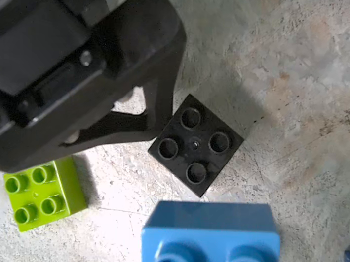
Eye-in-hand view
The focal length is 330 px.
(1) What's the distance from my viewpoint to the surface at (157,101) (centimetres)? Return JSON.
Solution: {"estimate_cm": 13.4}
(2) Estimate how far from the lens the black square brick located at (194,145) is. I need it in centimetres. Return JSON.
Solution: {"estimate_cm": 17.3}
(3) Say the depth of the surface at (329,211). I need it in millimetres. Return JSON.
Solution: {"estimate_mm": 170}
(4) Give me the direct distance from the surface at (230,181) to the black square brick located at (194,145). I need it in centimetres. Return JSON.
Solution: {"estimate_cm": 2.8}
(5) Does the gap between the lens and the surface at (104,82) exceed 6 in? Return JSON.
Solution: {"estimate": false}
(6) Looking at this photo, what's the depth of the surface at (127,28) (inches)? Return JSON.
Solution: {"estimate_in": 3.9}
